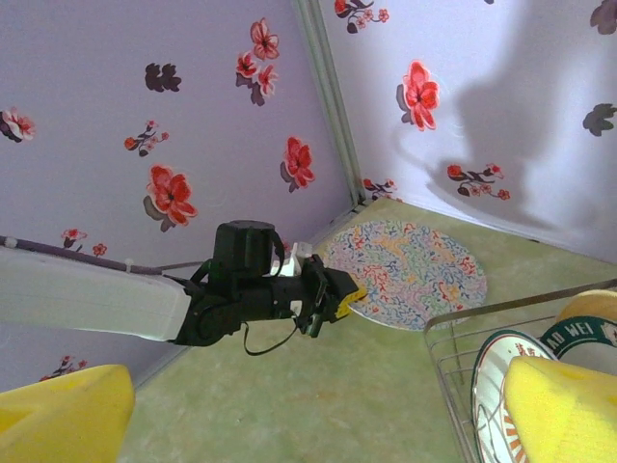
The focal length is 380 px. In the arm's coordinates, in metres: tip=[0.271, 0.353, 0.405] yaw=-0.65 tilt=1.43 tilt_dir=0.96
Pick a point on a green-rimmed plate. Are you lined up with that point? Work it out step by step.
Green-rimmed plate: at (578, 333)
Going straight down, the gripper lands: below the picture
Gap right in the picture ≈ 0.185 m
Gap up in the picture ≈ 0.180 m
Picture right, in the arm's axes = (cos(yaw), sin(yaw)) = (cos(-0.65), sin(-0.65)) = (0.796, -0.605)
Picture up, in the arm's axes = (-sin(yaw), cos(yaw)) = (0.605, 0.796)
Move = gap right × picture right + gap up × picture up = 0.185 × (0.796, -0.605) + 0.180 × (0.605, 0.796) = (0.256, 0.031) m
Target = tip + move = (0.271, 0.353) + (0.256, 0.031) = (0.527, 0.384) m
Length of the move = √(0.256² + 0.031²) = 0.258 m
Lined up (within 0.02 m)? 0.258 ≥ 0.02, so no
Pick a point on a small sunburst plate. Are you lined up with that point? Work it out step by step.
Small sunburst plate: at (490, 385)
Going straight down, the gripper lands: below the picture
Gap right in the picture ≈ 0.103 m
Gap up in the picture ≈ 0.180 m
Picture right, in the arm's axes = (cos(yaw), sin(yaw)) = (cos(-0.65), sin(-0.65)) = (0.796, -0.605)
Picture up, in the arm's axes = (-sin(yaw), cos(yaw)) = (0.605, 0.796)
Move = gap right × picture right + gap up × picture up = 0.103 × (0.796, -0.605) + 0.180 × (0.605, 0.796) = (0.191, 0.081) m
Target = tip + move = (0.271, 0.353) + (0.191, 0.081) = (0.462, 0.434) m
Length of the move = √(0.191² + 0.081²) = 0.207 m
Lined up (within 0.02 m)? 0.207 ≥ 0.02, so no
